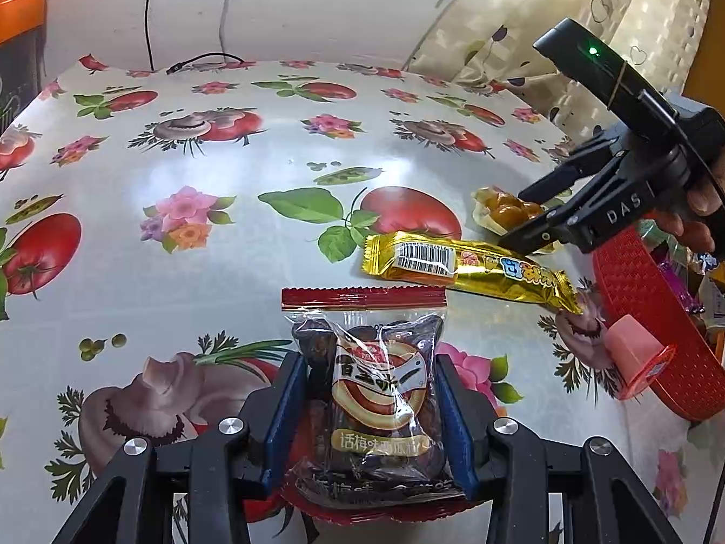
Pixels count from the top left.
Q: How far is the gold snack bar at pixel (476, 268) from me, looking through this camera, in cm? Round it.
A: 17 centimetres
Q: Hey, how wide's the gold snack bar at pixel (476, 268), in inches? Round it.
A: 1 inch
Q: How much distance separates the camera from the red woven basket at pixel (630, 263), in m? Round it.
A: 0.18 metres
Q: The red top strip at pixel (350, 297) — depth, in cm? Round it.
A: 13 centimetres
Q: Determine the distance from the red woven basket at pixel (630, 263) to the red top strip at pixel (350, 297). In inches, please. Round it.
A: 8 inches
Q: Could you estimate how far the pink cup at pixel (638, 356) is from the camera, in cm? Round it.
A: 14 centimetres
